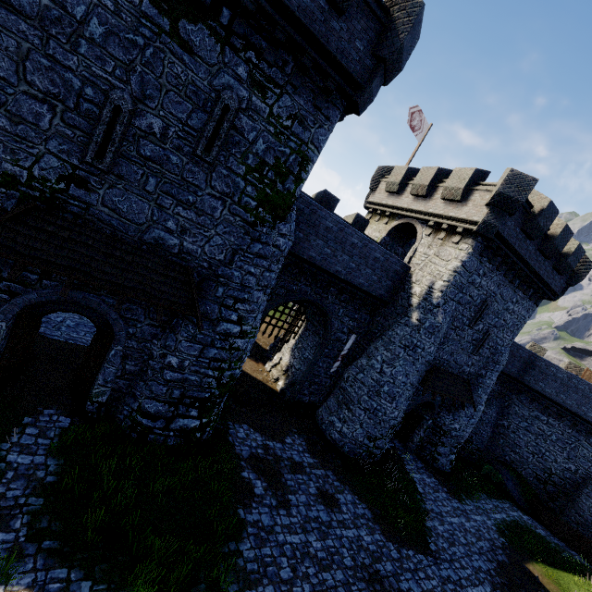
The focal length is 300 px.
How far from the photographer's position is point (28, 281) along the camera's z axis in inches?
335

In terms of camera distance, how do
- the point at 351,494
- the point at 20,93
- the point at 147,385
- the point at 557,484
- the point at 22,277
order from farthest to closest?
1. the point at 557,484
2. the point at 351,494
3. the point at 147,385
4. the point at 22,277
5. the point at 20,93

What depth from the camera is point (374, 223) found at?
73.7 feet

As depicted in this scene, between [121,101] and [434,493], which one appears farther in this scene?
[434,493]

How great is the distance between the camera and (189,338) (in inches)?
412

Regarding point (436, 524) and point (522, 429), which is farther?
point (522, 429)

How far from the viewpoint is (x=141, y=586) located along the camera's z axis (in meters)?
6.76

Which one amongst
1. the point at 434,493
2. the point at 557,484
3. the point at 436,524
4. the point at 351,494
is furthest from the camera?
the point at 557,484

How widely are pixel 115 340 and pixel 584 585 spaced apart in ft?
85.7

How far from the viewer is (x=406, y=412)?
62.0ft

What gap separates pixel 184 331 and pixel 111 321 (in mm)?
2287

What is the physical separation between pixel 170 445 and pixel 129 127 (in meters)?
10.7

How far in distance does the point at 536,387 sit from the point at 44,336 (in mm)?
33345

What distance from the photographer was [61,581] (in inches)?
252

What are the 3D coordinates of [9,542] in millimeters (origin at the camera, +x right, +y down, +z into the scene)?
(-6381, 5495, 6598)

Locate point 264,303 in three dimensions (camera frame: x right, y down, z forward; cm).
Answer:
(-129, 32, 1193)

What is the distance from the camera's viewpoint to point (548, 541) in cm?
1900

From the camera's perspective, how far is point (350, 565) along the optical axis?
34.1 ft

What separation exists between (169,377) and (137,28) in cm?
1014

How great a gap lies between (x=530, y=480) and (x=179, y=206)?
32.8 meters

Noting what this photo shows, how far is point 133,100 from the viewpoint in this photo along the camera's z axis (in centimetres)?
789

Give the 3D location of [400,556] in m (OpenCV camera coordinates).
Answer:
(4.27, 10.58, 12.03)
